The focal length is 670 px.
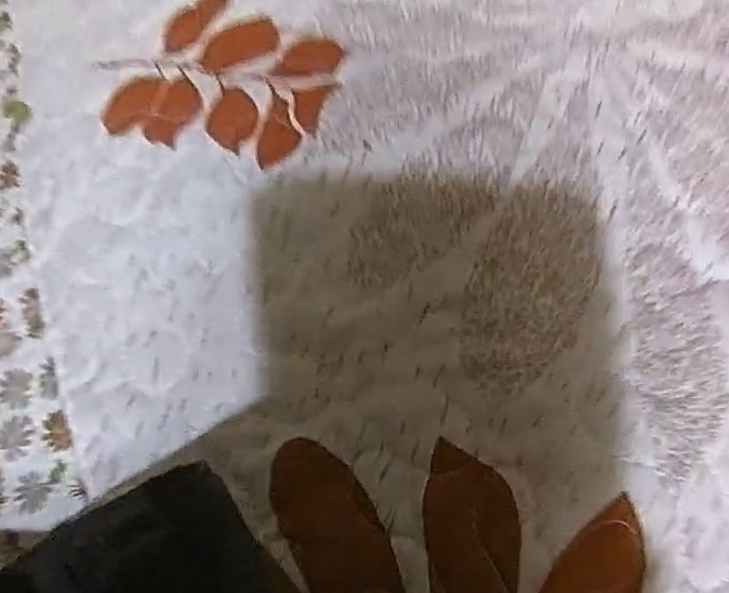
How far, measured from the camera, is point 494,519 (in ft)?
0.520

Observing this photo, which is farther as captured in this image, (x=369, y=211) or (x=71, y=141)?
(x=71, y=141)

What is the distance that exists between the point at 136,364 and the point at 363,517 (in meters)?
0.080

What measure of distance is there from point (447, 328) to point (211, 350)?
0.216ft

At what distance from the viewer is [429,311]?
17.6 centimetres

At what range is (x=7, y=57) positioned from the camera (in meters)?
0.239

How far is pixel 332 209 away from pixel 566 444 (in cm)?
8.8

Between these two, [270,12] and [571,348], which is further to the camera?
[270,12]

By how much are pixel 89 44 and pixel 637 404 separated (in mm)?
218

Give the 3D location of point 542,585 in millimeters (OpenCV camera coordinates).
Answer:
(47, 68, 151)

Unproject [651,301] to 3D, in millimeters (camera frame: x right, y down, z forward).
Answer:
(77, -3, 167)

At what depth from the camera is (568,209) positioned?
0.177 metres

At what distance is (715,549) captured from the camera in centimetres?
14.7

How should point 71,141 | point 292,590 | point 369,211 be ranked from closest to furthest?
point 292,590 → point 369,211 → point 71,141

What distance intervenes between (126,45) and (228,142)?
6.8 centimetres

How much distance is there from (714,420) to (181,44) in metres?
0.196

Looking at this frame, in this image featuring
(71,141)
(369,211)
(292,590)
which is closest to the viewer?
(292,590)

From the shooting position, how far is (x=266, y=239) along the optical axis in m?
0.188

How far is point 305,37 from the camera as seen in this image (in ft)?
0.657

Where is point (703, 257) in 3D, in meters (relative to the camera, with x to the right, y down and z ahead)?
(0.094, -0.016, 0.168)

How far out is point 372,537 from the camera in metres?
0.164

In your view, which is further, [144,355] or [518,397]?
[144,355]

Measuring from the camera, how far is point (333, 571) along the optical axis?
0.164 metres
